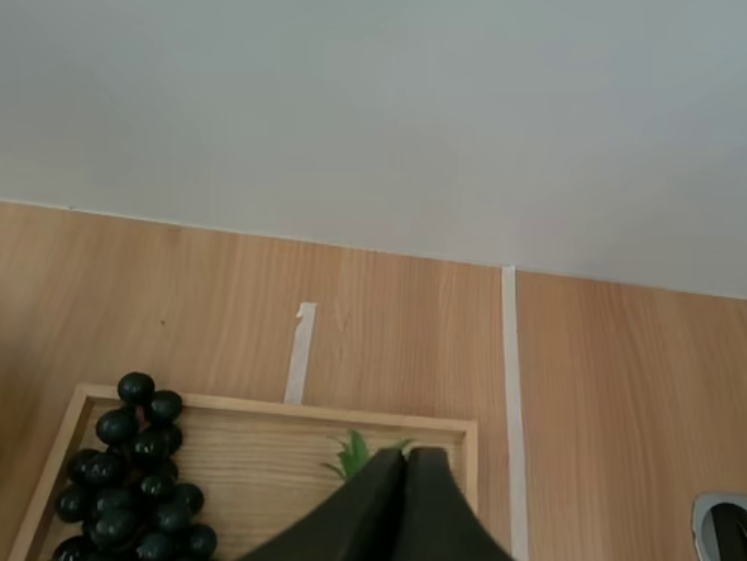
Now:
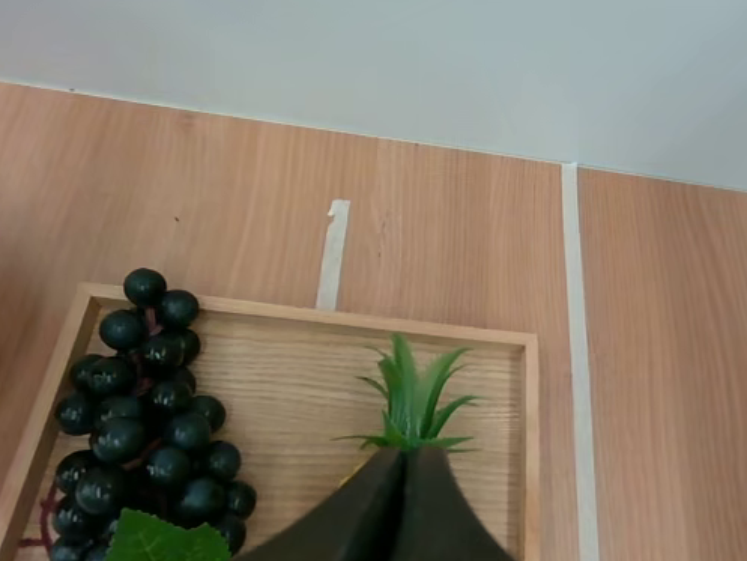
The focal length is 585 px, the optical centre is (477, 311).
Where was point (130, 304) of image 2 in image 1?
[121, 403]
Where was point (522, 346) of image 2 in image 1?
[463, 432]
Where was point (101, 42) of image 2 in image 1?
[103, 174]
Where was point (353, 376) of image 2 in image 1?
[316, 462]
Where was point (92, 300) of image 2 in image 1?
[87, 399]
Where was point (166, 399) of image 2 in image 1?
[153, 488]
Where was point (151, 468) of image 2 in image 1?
[139, 551]
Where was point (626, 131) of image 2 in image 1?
[554, 242]
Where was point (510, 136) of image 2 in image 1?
[456, 245]
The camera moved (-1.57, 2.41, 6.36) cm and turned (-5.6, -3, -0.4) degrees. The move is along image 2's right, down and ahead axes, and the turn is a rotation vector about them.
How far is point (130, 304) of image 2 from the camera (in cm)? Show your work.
Match in image 1: (121, 403)
Lens distortion: small
Corrected for the turn = (121, 403) rotated by (5.6, 3, 0.4) degrees = (165, 341)
Disparity in y = 341 - 304 = 37 px
Pixels from centre = 341 - 311 = 30 px
Depth = (focal length * move down - pixels from centre * move ahead) / disparity = (585 * 2.41 - 30 * 6.36) / 37 = (1409.85 - 190.8) / 37 = 1219.05 / 37 = 32.9 cm
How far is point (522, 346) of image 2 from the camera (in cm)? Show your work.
Match in image 1: (463, 432)
Lens distortion: small
Corrected for the turn = (463, 432) rotated by (5.6, 3, 0.4) degrees = (493, 373)
Disparity in x = 493 - 522 = -29 px
Pixels from centre = 493 - 477 = 16 px
Depth = (focal length * move right - pixels from centre * move ahead) / disparity = (585 * (-1.57) - 16 * 6.36) / (-29) = (-918.45 - 101.76) / (-29) = -1020.21 / (-29) = 35.2 cm
